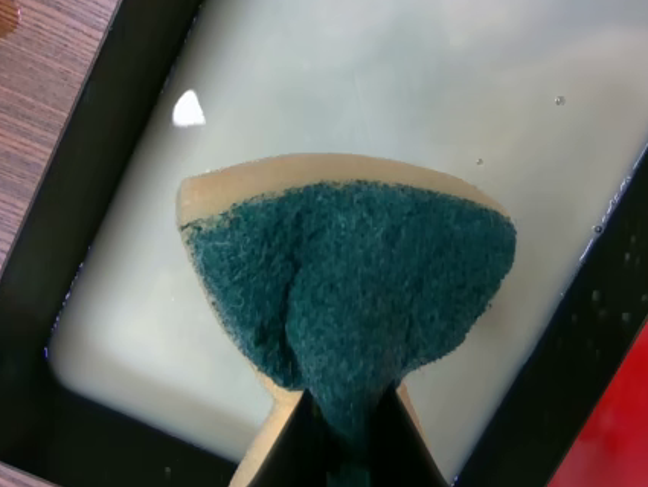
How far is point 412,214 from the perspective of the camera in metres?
0.079

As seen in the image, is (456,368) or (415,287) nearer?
(415,287)

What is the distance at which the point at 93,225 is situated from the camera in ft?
0.602

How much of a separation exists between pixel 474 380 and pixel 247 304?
0.143 metres

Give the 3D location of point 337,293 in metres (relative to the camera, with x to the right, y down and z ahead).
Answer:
(0.002, 0.008, 0.079)

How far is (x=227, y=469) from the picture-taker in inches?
7.75

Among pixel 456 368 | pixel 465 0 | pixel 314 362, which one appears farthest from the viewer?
pixel 456 368

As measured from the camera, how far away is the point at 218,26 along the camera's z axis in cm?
17.7

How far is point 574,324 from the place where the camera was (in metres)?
0.179

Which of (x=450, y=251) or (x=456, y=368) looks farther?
(x=456, y=368)

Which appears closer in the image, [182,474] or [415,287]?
[415,287]

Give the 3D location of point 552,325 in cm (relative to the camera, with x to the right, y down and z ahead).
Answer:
(8.9, 3.2, 18.7)

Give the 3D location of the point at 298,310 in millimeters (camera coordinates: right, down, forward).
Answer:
(-4, 11, 81)

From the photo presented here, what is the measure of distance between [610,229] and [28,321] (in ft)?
0.696

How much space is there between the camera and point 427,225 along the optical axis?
8.0 centimetres

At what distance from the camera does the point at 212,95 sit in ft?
0.594

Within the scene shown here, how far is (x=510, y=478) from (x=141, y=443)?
137mm

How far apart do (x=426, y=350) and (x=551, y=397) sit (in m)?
0.116

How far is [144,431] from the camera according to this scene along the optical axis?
0.640ft

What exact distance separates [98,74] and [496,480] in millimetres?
192

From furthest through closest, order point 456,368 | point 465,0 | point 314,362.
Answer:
point 456,368
point 465,0
point 314,362

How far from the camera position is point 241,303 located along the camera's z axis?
0.080 m

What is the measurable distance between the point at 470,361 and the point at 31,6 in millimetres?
209
